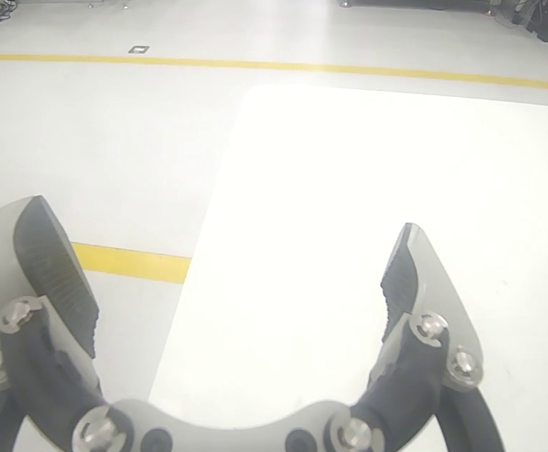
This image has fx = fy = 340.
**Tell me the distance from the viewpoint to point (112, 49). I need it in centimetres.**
approx. 220.5 cm

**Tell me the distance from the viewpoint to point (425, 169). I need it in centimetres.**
approx. 44.4 cm

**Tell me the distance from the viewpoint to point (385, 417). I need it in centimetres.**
approx. 7.2 cm

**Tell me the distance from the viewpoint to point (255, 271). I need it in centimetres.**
approx. 33.2 cm

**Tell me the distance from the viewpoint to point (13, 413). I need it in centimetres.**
approx. 7.1 cm

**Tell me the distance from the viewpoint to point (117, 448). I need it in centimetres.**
approx. 5.8 cm

